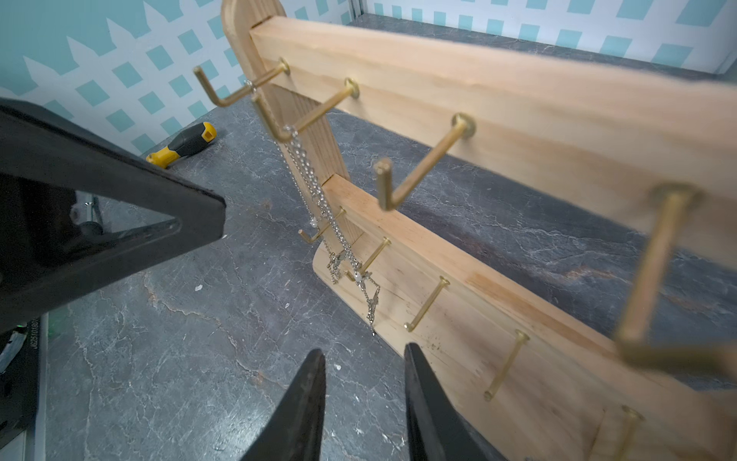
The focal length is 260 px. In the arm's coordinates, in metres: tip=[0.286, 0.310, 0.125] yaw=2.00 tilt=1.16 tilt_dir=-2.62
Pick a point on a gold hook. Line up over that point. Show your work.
Gold hook: pixel (461, 122)
Spot straight below the gripper: (396, 407)
Gap right in the picture ≈ 0.038 m
Gap up in the picture ≈ 0.039 m
Picture right, in the arm's axes = (cos(yaw), sin(yaw)) = (cos(2.00), sin(2.00)) = (-0.416, 0.909)
Picture up, in the arm's axes = (-sin(yaw), cos(yaw)) = (-0.909, -0.416)
Move = gap right × picture right + gap up × picture up = 0.038 × (-0.416, 0.909) + 0.039 × (-0.909, -0.416) = (-0.051, 0.018) m
Target = tip + move = (0.286, 0.310) + (-0.051, 0.018) = (0.235, 0.328) m
Distance to move = √((-0.051)² + 0.018²) = 0.054 m
Lined up before moving (within 0.02 m)? 0.054 ≥ 0.02, so no
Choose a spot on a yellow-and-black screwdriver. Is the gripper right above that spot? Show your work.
Yellow-and-black screwdriver: pixel (195, 136)
Spot straight below the gripper: (396, 407)
Gap right in the picture ≈ -0.283 m
Gap up in the picture ≈ 0.329 m
Picture right, in the arm's axes = (cos(yaw), sin(yaw)) = (cos(2.00), sin(2.00)) = (-0.416, 0.909)
Picture up, in the arm's axes = (-sin(yaw), cos(yaw)) = (-0.909, -0.416)
Move = gap right × picture right + gap up × picture up = -0.283 × (-0.416, 0.909) + 0.329 × (-0.909, -0.416) = (-0.181, -0.394) m
Target = tip + move = (0.286, 0.310) + (-0.181, -0.394) = (0.105, -0.084) m
Distance to move = √((-0.181)² + (-0.394)²) = 0.434 m
Lined up (within 0.02 m)? 0.434 ≥ 0.02, so no
